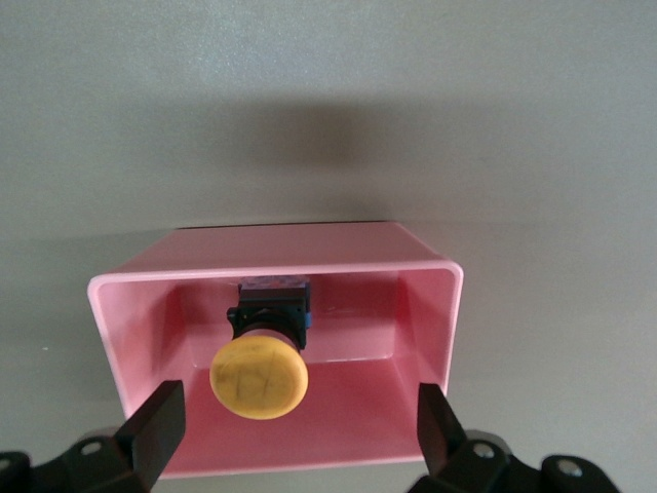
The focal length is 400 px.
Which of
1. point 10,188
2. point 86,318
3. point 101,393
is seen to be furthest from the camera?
point 101,393

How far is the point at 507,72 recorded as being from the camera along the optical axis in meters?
0.196

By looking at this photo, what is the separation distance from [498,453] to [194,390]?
184mm

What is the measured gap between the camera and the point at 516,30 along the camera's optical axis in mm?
189

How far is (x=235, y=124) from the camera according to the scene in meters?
0.196

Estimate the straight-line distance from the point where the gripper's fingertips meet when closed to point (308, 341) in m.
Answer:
0.083

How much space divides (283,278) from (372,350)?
0.263 ft

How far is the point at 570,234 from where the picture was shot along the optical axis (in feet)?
0.767

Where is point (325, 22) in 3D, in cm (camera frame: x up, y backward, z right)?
(10.4, -18.2, -0.2)

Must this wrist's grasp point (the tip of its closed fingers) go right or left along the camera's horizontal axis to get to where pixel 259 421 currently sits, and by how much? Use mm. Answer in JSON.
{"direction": "left", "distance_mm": 29}

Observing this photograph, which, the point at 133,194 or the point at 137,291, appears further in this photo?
the point at 133,194

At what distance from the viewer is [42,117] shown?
0.616 feet

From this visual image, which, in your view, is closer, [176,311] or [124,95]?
[124,95]

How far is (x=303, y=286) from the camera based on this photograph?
20.7 centimetres

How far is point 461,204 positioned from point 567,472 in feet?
0.492

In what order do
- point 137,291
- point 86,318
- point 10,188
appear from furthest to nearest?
point 86,318 > point 10,188 > point 137,291

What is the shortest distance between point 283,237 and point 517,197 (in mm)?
133

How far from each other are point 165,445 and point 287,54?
17.0 centimetres

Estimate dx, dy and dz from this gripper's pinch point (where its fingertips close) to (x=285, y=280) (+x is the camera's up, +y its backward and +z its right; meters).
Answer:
(0.042, -0.049, -0.013)

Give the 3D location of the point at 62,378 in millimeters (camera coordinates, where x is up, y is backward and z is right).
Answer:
(-81, -245, -168)

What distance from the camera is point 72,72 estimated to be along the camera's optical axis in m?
0.182

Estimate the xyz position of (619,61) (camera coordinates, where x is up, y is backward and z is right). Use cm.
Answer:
(9.4, -19.8, 14.5)

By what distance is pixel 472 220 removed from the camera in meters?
0.225

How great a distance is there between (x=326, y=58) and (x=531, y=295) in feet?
0.607

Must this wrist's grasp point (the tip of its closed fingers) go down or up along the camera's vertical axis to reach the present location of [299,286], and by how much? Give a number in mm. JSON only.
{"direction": "up", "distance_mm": 40}

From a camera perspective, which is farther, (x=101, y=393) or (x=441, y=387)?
(x=101, y=393)

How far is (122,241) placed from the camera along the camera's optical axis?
0.214 metres
